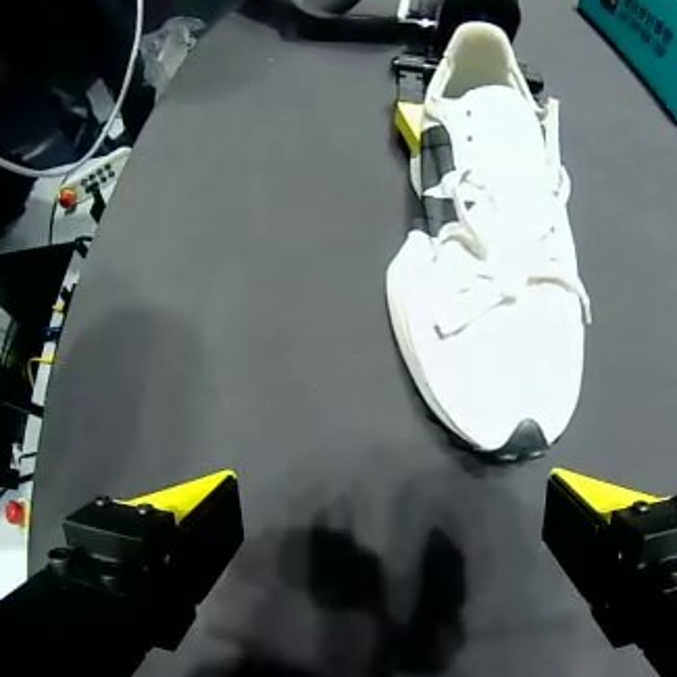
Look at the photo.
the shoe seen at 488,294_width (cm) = 10.1
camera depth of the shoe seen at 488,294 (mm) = 216
